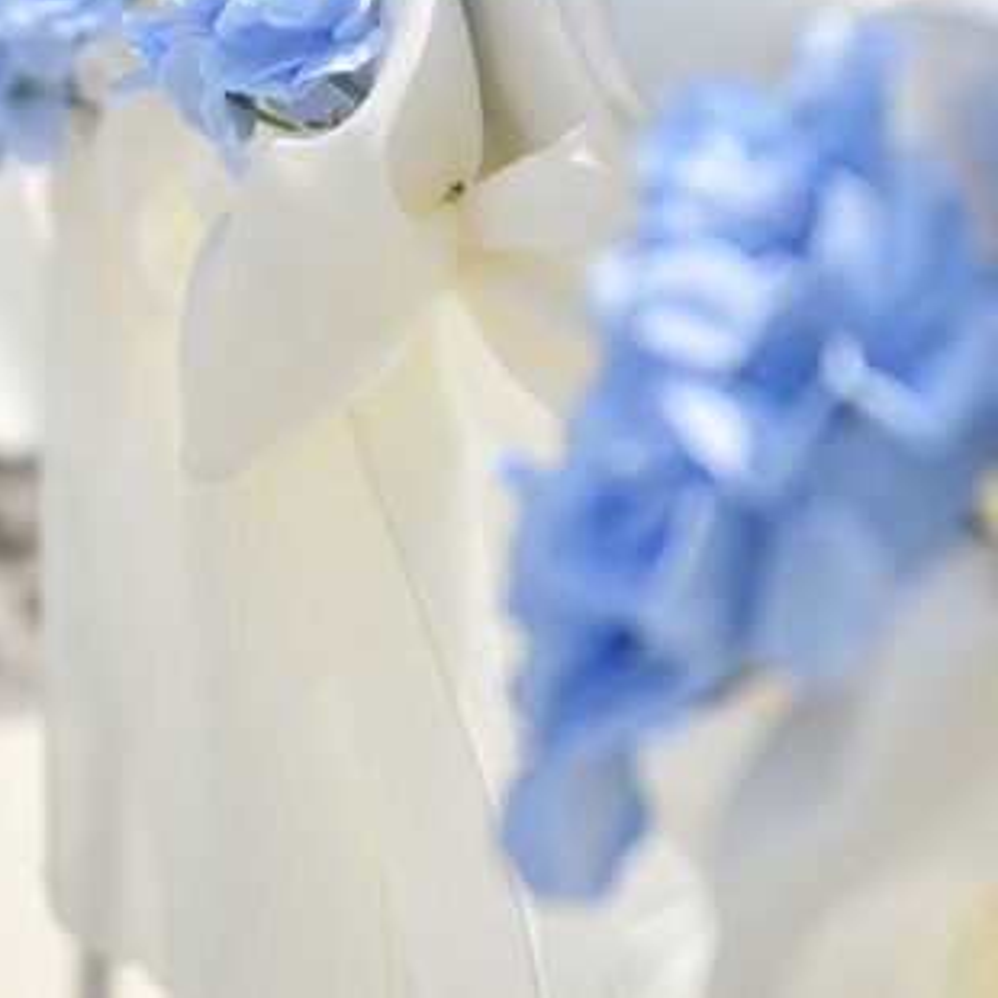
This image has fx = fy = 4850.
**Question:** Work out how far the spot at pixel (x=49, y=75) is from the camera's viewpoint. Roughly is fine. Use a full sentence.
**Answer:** The spot at pixel (x=49, y=75) is at a depth of 287 cm.

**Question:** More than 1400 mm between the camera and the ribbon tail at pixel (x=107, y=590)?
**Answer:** Yes.

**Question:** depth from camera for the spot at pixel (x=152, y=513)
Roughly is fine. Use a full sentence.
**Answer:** The spot at pixel (x=152, y=513) has a depth from the camera of 284 cm.

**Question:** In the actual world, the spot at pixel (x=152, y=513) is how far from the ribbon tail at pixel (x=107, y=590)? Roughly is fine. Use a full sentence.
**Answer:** The distance separating the spot at pixel (x=152, y=513) and the ribbon tail at pixel (x=107, y=590) is roughly 9 cm.

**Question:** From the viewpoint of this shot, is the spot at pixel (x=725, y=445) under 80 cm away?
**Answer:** No.

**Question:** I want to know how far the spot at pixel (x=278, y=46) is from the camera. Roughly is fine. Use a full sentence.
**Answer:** The spot at pixel (x=278, y=46) has a depth from the camera of 221 cm.

